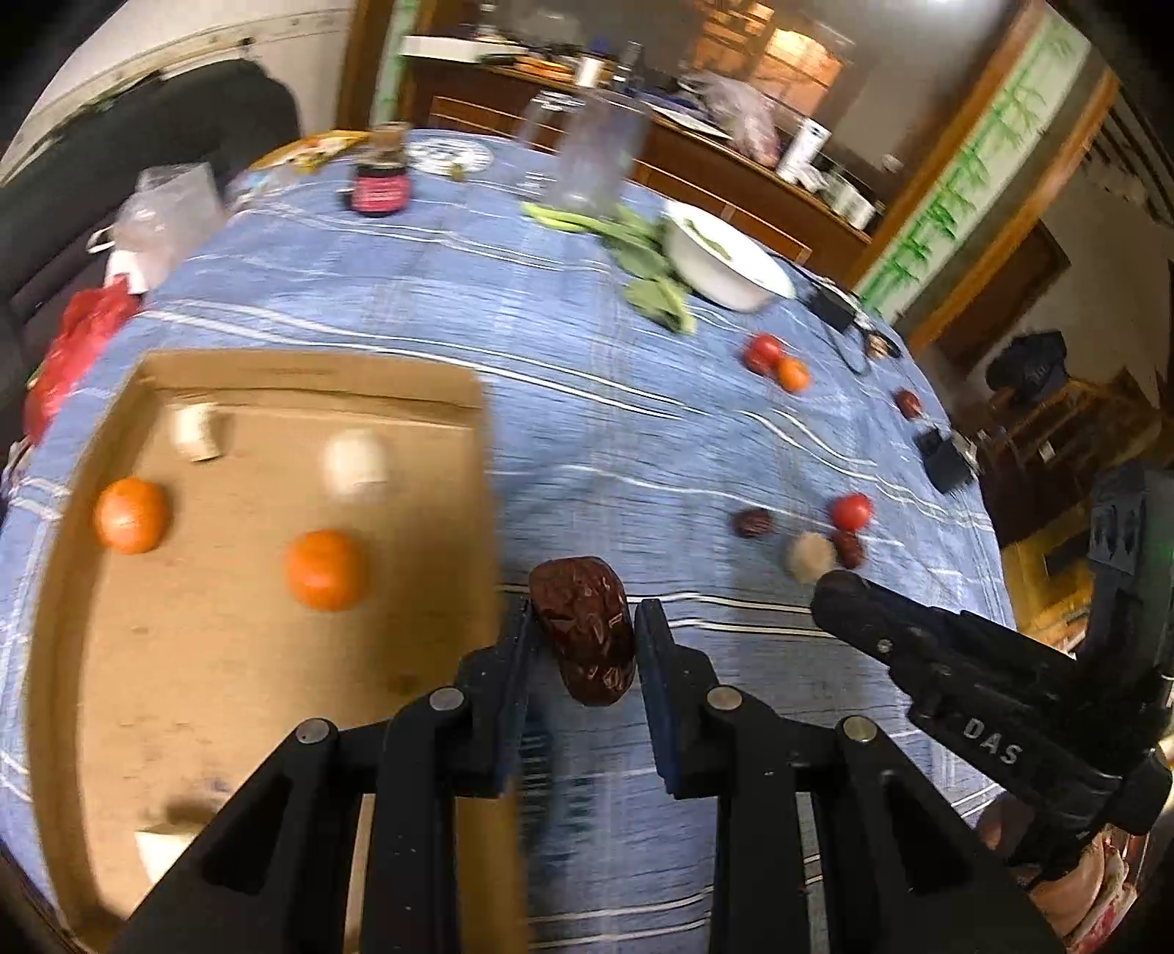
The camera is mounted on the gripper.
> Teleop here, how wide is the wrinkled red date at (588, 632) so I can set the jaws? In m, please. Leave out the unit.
0.023
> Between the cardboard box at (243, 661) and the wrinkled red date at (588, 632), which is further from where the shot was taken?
cardboard box
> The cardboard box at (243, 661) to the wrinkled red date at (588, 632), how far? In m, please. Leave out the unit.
0.144
